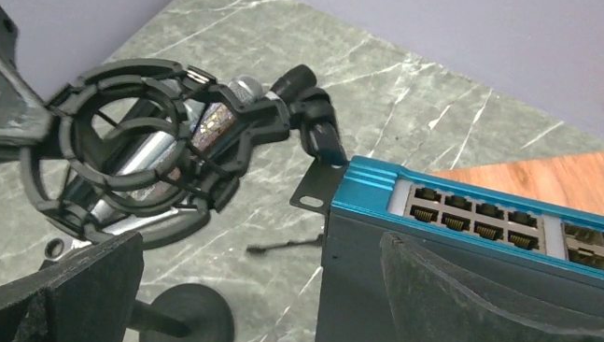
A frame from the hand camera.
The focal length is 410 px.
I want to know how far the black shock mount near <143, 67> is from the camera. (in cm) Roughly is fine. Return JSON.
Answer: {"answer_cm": 19}
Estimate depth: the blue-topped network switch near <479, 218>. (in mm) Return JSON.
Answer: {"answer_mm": 187}
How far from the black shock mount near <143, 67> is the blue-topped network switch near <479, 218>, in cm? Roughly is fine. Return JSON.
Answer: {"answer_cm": 17}
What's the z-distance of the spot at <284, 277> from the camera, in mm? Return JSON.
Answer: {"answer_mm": 469}
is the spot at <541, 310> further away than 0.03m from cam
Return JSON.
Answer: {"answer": true}
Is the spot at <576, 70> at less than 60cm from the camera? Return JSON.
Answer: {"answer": true}
